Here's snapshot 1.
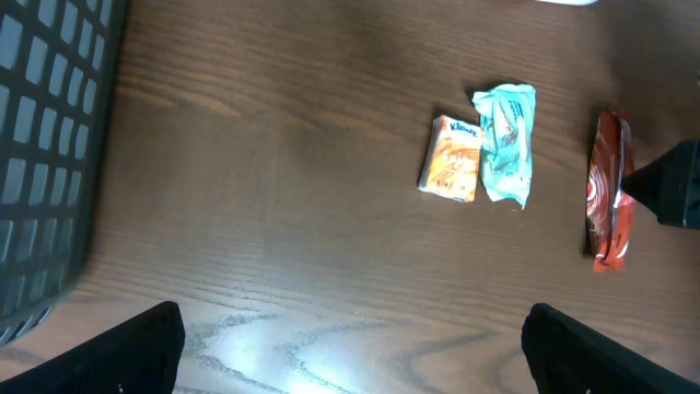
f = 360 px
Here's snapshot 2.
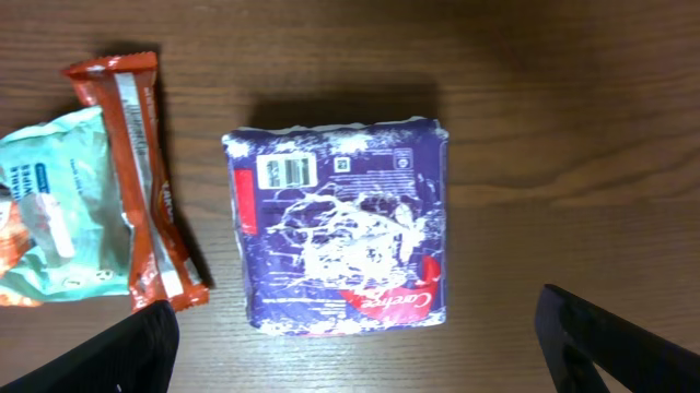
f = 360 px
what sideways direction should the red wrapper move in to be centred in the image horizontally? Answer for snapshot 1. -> left
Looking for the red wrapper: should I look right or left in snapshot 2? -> left
